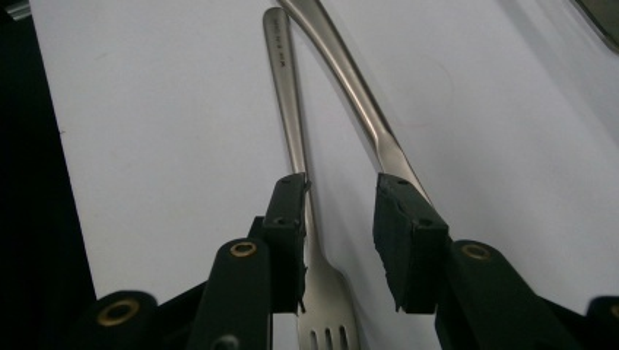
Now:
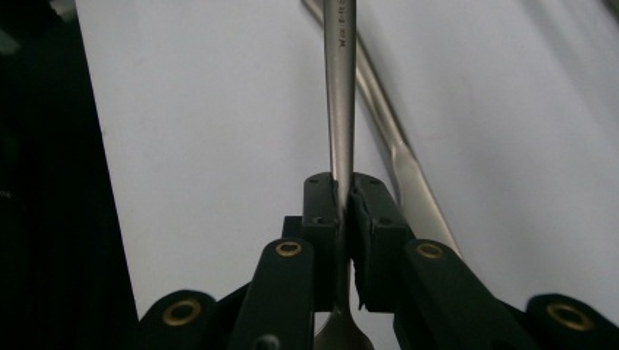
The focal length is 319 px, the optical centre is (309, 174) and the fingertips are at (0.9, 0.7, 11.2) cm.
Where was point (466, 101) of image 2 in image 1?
[445, 88]
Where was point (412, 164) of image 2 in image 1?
[396, 151]
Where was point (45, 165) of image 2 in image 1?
out of view
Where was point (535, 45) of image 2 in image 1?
[508, 34]
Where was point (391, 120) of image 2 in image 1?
[372, 109]
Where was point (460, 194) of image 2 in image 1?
[446, 180]
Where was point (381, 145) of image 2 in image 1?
[363, 133]
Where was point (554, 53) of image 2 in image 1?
[526, 40]
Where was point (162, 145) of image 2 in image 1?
[129, 142]
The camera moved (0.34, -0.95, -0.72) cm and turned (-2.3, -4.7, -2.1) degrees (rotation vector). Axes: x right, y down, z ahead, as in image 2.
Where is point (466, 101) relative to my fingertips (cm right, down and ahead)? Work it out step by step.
Same point in image 1: (445, 88)
Lens distortion: small
Corrected for the turn = (445, 88) rotated by (2.3, 4.7, 2.1) degrees = (482, 76)
Disparity in y = 76 - 101 = -25 px
Pixels from centre = 76 - 174 = -98 px
Depth = (focal length * move down - pixels from centre * move ahead) / disparity = (319 * (-0.95) - (-98) * (-0.72)) / (-25) = (-303.05 - 70.56) / (-25) = -373.61 / (-25) = 14.9 cm
Right of the camera = (x - centre x) * depth / focal length = (466 - 309) * 14.9 / 319 = 7.3 cm
Down from the camera = (y - centre y) * depth / focal length = (101 - 174) * 14.9 / 319 = -3.4 cm
From the fingertips = (right, down, depth) - fingertips = (7.3, -3.4, 14.9) - (0.9, 0.7, 11.2) = (6.4, -4.1, 3.7) cm
Between the fingers? no
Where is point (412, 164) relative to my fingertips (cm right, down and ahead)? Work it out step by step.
Same point in image 1: (396, 151)
Lens distortion: small
Corrected for the turn = (396, 151) rotated by (2.3, 4.7, 2.1) degrees = (426, 141)
Disparity in y = 141 - 164 = -23 px
Pixels from centre = 141 - 174 = -33 px
Depth = (focal length * move down - pixels from centre * move ahead) / disparity = (319 * (-0.95) - (-33) * (-0.72)) / (-23) = (-303.05 - 23.76) / (-23) = -326.81 / (-23) = 14.2 cm
Right of the camera = (x - centre x) * depth / focal length = (412 - 309) * 14.2 / 319 = 4.6 cm
Down from the camera = (y - centre y) * depth / focal length = (164 - 174) * 14.2 / 319 = -0.4 cm
From the fingertips = (right, down, depth) - fingertips = (4.6, -0.4, 14.2) - (0.9, 0.7, 11.2) = (3.7, -1.1, 3.0) cm
Between the fingers? no
